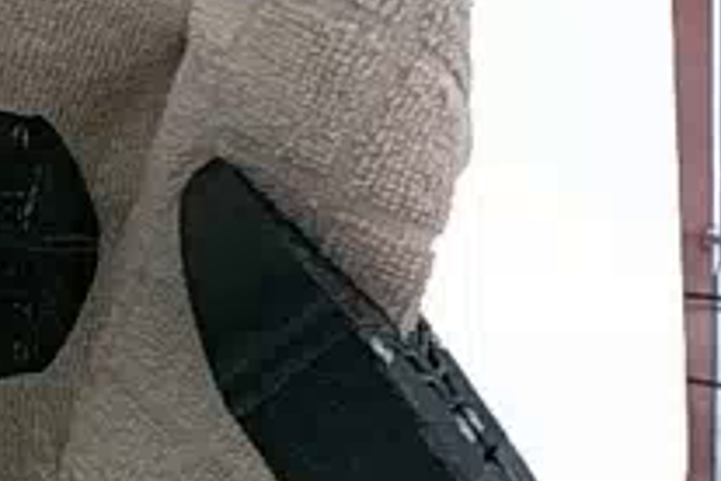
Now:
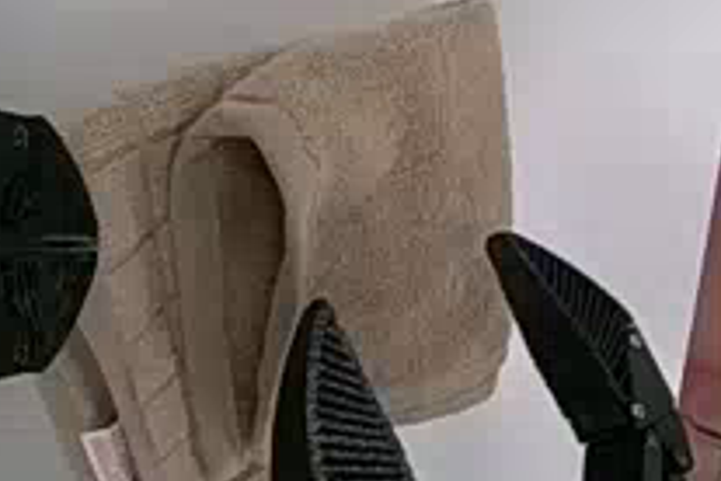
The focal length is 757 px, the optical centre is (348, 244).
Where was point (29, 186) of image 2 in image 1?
on the gripper
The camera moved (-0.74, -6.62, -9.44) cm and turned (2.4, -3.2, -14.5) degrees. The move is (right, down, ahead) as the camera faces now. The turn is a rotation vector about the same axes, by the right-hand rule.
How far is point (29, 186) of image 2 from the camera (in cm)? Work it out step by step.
Same point in image 1: it moves with the camera, so can't triangulate
Depth by eye ≈ 16.3 cm
